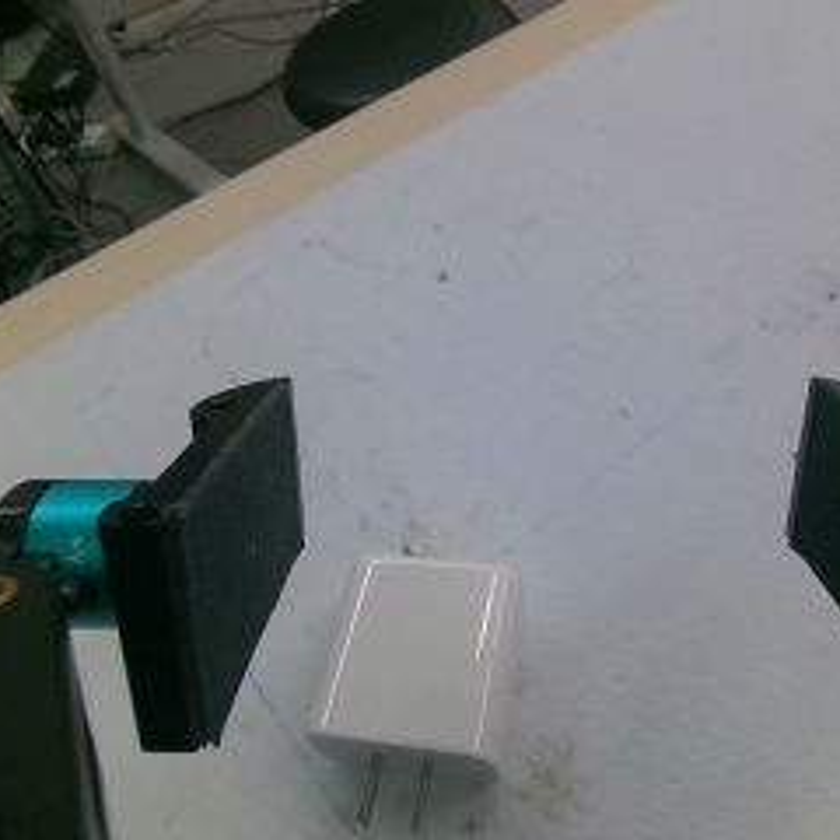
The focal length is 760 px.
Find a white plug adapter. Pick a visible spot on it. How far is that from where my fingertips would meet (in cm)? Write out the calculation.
Where the fingertips would meet: pixel (549, 462), depth ≈ 11.2 cm
White plug adapter: pixel (414, 701), depth ≈ 17.9 cm
Ahead = object depth - fingertip depth = 17.9 - 11.2 = 6.7 cm
Right of the fingertips ≈ -2.5 cm
Down from the fingertips ≈ 6.1 cm
Total distance = √(ahead² + right² + down²) = √(6.7² + (-2.5)² + 6.1²) = 9.4 cm
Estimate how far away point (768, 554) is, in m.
0.22
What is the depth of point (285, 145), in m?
1.67
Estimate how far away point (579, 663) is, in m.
0.21
